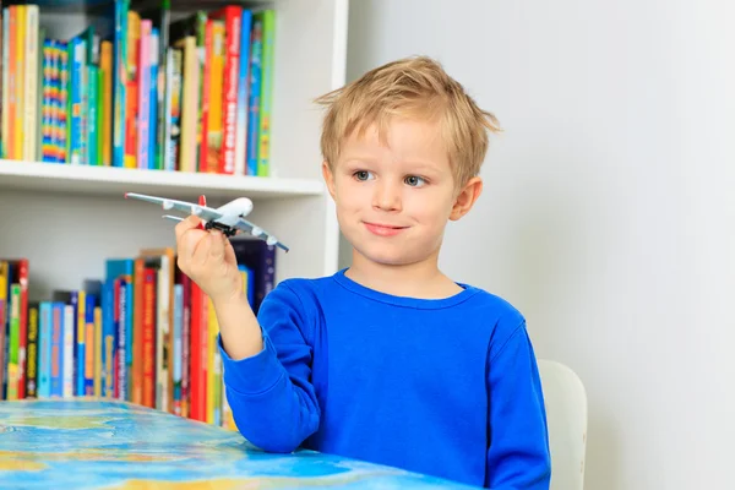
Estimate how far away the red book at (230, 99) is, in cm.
167.3
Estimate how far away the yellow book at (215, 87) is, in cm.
166.8
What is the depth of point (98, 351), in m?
1.649
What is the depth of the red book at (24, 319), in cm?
159.9
